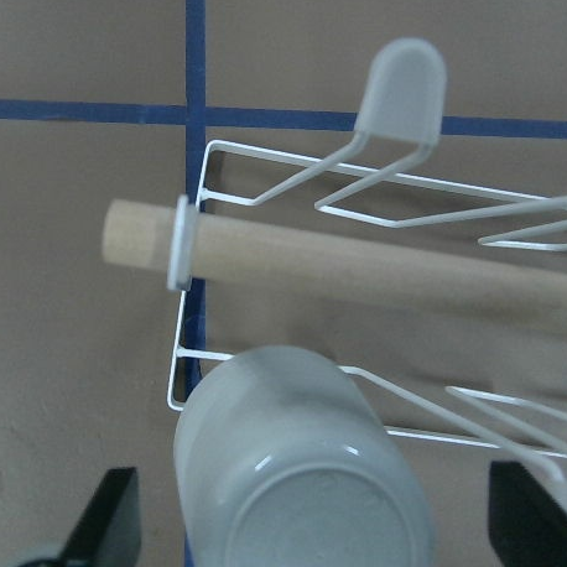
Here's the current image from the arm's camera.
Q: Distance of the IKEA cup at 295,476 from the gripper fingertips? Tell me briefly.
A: The IKEA cup at 295,476 sits 0.031 meters from the gripper's fingertips.
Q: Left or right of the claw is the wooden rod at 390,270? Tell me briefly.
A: From the hand's current position, the wooden rod at 390,270 is to the right.
